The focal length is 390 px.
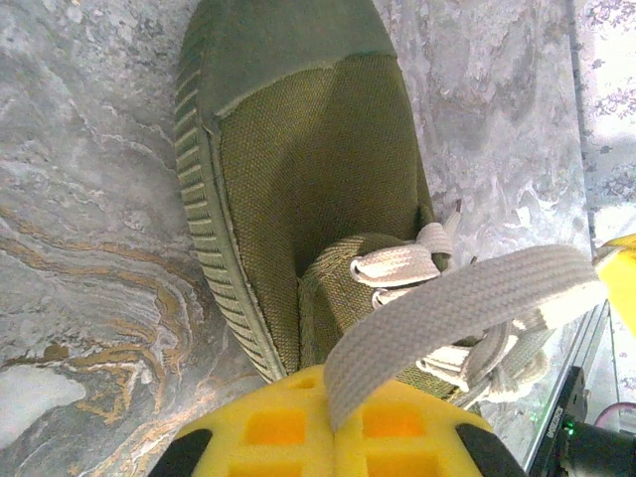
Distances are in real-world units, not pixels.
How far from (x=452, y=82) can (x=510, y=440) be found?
29.2cm

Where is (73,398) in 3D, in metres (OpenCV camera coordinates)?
(-0.068, 0.044, 0.105)

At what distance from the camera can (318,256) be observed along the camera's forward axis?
120 millimetres

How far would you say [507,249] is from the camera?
0.320 meters

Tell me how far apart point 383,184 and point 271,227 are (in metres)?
0.045

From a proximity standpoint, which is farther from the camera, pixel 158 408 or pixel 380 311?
pixel 158 408

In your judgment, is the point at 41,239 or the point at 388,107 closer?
the point at 41,239

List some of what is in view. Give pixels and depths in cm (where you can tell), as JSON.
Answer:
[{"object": "white lace", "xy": [457, 298]}, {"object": "shoe", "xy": [298, 149], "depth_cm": 11.8}]

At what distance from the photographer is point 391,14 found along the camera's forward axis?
0.207 meters

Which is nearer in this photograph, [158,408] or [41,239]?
[41,239]

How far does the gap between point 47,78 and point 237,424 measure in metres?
0.100

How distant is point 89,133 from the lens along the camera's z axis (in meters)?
0.108

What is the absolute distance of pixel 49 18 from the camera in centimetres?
10.1

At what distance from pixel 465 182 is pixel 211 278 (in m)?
0.206

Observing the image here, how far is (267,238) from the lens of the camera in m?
0.109

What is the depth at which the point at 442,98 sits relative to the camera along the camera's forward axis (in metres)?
0.246

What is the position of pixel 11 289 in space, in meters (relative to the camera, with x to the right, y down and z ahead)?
(-0.077, 0.013, 0.096)

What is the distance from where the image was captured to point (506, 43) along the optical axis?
32.1 centimetres
